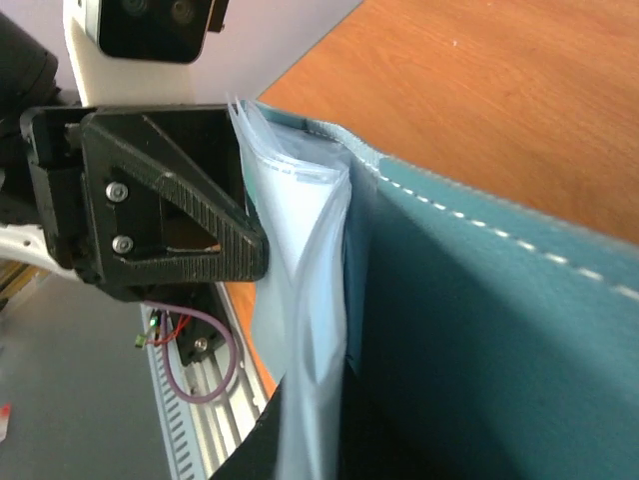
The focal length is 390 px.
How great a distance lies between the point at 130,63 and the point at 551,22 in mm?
429

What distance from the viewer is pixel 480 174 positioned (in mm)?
370

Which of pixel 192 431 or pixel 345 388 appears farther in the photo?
pixel 192 431

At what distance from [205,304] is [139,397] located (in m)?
0.14

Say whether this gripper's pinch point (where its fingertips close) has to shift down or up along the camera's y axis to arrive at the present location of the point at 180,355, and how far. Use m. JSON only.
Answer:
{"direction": "down", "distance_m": 0.102}

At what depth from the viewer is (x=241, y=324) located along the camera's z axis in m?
0.44

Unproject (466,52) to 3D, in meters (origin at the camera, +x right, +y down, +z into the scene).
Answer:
(0.170, -0.209, 0.441)

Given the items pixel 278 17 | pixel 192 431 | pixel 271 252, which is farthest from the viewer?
pixel 278 17

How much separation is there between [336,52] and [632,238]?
436mm

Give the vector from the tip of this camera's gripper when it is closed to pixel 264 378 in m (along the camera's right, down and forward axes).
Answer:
(-0.054, 0.109, 0.302)

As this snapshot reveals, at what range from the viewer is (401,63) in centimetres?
48.7

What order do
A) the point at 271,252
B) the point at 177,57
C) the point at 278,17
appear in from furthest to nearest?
1. the point at 278,17
2. the point at 177,57
3. the point at 271,252

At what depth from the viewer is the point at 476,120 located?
39.7cm

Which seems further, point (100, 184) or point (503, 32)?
point (503, 32)

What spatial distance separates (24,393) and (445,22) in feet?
2.61

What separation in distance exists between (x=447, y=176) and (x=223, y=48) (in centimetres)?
43.3

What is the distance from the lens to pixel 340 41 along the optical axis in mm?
571

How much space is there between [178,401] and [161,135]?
15.13 inches

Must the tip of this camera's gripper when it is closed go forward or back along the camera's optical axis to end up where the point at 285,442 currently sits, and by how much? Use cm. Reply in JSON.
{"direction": "back", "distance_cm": 3.7}

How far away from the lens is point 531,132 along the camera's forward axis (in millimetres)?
362

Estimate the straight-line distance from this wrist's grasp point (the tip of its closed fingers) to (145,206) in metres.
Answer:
0.09

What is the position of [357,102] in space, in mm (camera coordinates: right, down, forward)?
(52, -170, 497)

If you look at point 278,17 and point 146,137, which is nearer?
point 146,137

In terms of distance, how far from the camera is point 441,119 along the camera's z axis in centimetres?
42.1

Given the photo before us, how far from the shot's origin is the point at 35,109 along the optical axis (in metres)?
0.14

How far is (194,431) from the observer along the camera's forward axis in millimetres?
410

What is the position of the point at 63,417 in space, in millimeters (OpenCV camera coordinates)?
(-342, 243, 524)
